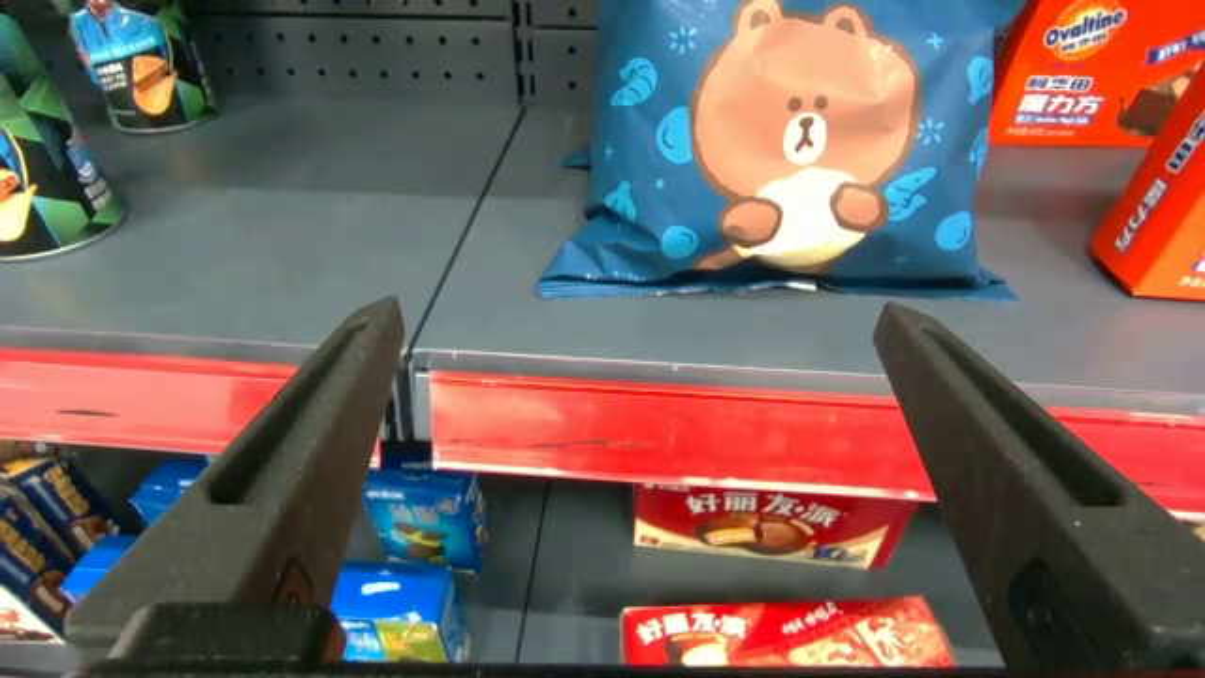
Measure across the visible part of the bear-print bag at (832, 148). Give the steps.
Physical size ≈ 16.7 cm
Opposite edges: (590, 148), (987, 148)
Size in the image = 987 - 590 = 397 px
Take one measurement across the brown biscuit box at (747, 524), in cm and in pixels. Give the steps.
Physical size ≈ 26.7 cm
Opposite edges: (635, 517), (900, 535)
Size in the image = sqrt((900 - 635)^2 + (535 - 517)^2) = 266 px
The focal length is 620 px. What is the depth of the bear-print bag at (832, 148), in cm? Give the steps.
Distance from the camera = focal length * physical size / size in the image = 620 * 16.7 / 397 = 26.1 cm
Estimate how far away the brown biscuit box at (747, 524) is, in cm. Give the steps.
Distance from the camera = focal length * physical size / size in the image = 620 * 26.7 / 266 = 62.2 cm
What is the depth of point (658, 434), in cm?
24.8
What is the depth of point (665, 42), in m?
0.235
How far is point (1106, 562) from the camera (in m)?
0.067
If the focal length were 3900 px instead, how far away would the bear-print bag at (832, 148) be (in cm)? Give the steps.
Distance from the camera = focal length * physical size / size in the image = 3900 * 16.7 / 397 = 164.1 cm
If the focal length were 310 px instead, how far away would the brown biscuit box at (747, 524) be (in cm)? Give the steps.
Distance from the camera = focal length * physical size / size in the image = 310 * 26.7 / 266 = 31.1 cm
